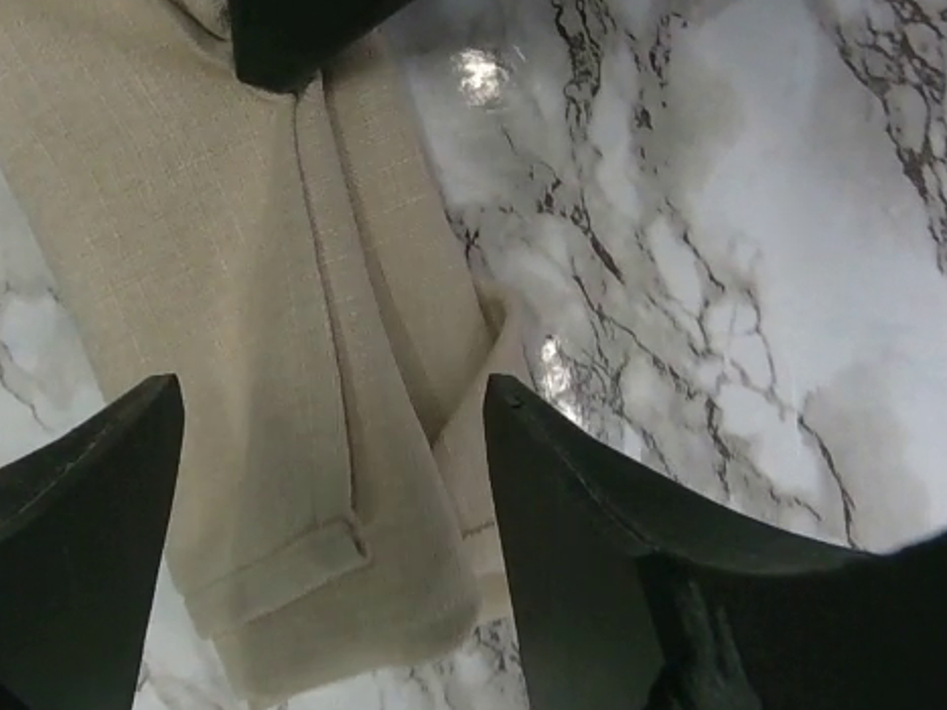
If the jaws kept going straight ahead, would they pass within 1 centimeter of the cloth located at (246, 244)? Nope
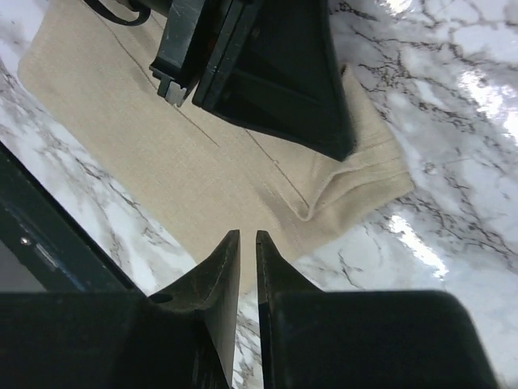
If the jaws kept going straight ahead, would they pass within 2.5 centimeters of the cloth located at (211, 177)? Nope
